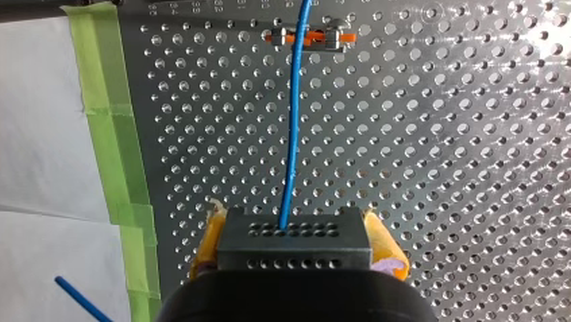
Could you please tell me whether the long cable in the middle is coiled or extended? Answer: Extended
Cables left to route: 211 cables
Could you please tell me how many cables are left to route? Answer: There are 211 cables left to route.
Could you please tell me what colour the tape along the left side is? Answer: The tape is green.
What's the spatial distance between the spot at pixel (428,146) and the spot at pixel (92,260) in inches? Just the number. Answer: 14.9
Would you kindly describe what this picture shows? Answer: A blue cable runs over a metal surface full of holes, between a dark grey block at the bottom and a small orange and grey part at the top, with green tape and white sheets on the left.
